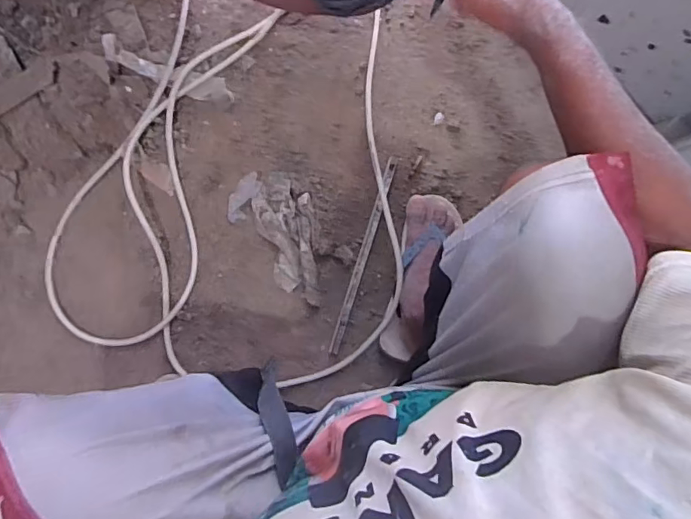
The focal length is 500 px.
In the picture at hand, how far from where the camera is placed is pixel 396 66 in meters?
0.792

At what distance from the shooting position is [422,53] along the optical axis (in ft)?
2.604

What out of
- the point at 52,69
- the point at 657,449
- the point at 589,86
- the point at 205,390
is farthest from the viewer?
the point at 52,69

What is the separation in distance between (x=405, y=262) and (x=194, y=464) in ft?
1.445

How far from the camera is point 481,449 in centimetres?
26.8

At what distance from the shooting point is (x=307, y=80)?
2.521 ft

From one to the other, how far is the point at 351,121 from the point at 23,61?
478mm

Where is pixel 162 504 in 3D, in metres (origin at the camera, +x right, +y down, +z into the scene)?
(-0.130, 0.174, 0.365)

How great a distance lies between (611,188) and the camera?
0.322 m

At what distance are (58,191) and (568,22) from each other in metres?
0.708

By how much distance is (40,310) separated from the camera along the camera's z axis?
2.507 ft

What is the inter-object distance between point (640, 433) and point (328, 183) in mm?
624

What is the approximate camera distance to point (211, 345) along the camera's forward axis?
0.777 m

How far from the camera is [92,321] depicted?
77.0cm

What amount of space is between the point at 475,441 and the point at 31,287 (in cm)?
72.5

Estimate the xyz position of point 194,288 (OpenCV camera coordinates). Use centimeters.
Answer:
(-22.9, 4.4, 77.4)

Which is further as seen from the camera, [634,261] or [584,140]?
[584,140]

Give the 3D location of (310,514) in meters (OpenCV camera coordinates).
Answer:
(-0.021, 0.157, 0.311)

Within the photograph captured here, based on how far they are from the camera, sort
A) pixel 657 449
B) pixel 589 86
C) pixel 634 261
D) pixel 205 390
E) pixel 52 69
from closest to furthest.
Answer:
pixel 657 449 → pixel 634 261 → pixel 589 86 → pixel 205 390 → pixel 52 69

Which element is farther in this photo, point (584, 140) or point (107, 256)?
point (107, 256)

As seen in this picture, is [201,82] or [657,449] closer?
[657,449]

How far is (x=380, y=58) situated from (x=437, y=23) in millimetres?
108

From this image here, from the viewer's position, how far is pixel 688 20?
600 millimetres
